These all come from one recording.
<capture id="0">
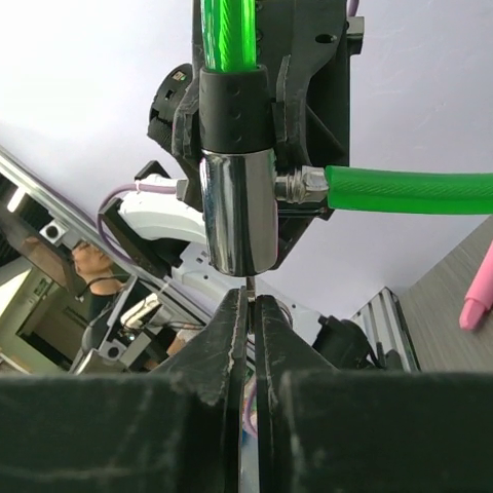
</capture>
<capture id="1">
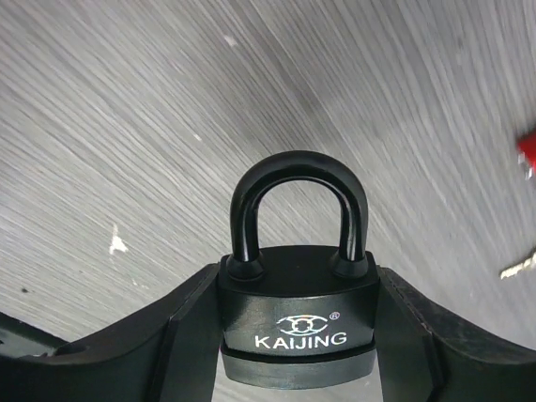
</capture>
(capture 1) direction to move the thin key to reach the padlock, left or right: left
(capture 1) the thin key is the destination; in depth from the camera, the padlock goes farther
